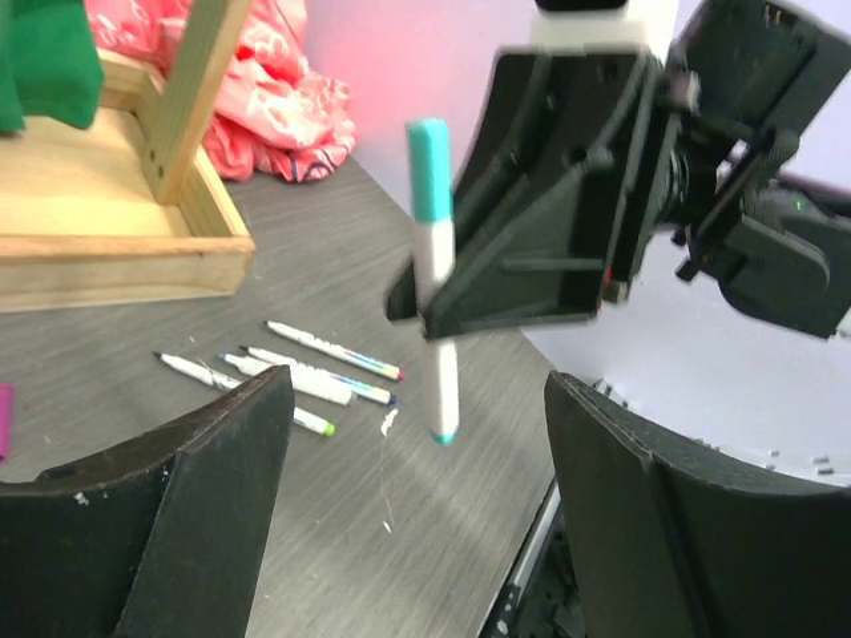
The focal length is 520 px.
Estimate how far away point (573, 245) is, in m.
0.204
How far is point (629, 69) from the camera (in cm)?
17.6
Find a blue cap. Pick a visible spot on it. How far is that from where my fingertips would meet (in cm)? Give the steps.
Where the fingertips would meet: at (418, 380), depth ≈ 14.9 cm
Blue cap: at (430, 156), depth ≈ 15.4 cm
Forward = object depth - fingertip depth = 15.4 - 14.9 = 0.5 cm
Right of the fingertips ≈ 0.3 cm
Down from the fingertips ≈ -6.6 cm
Distance = sqrt(forward^2 + right^2 + down^2) = sqrt(0.5^2 + 0.3^2 + (-6.6)^2) = 6.6 cm
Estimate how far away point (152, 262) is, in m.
0.341
